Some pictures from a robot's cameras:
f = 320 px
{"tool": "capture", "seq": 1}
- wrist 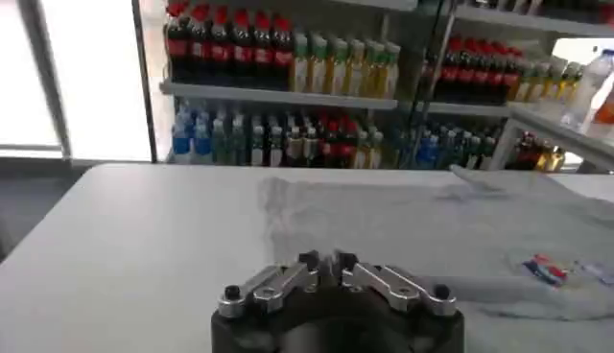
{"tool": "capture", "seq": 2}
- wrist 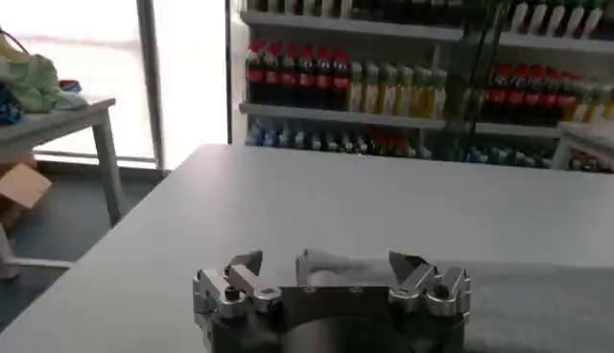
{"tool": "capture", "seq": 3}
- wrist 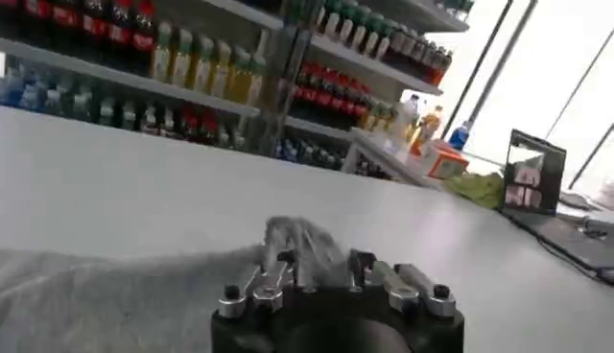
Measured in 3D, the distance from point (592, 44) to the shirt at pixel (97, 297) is 397.9 cm.
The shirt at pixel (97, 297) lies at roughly 22.4 cm from the camera.
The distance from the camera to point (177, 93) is 118.8 cm.
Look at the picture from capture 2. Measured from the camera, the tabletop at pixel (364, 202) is 46.2 cm away.
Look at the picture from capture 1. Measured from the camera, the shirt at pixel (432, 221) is 41.7 cm away.
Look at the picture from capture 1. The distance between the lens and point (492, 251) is 37.2 cm.
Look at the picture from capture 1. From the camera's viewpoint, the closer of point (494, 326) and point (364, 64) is point (494, 326).
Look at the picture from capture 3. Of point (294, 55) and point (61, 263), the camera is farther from point (294, 55).
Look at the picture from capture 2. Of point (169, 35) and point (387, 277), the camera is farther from point (169, 35).
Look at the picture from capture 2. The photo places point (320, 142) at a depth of 151.0 cm.
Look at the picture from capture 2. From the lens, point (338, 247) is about 35.8 cm away.
